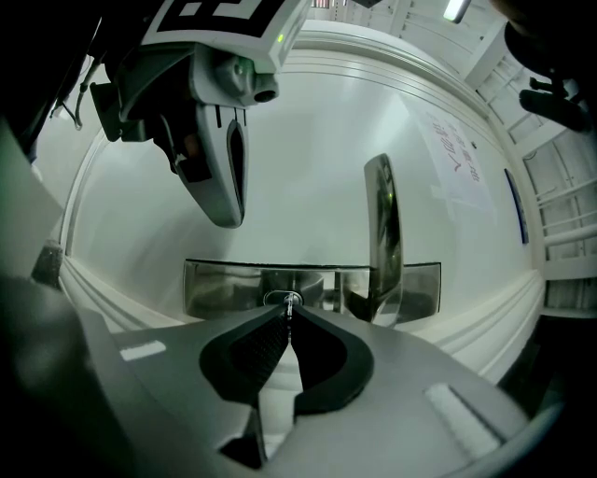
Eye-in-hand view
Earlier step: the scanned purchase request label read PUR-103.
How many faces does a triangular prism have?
Five faces

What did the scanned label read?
PUR-103

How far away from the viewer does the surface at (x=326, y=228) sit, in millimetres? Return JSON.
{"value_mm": 155}

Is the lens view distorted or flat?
Distorted

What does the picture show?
A wide-angle view of a robot gripper at a shiny metal piece on a white surface, with another robot gripper nearby.

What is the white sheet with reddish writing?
A paper note or sign

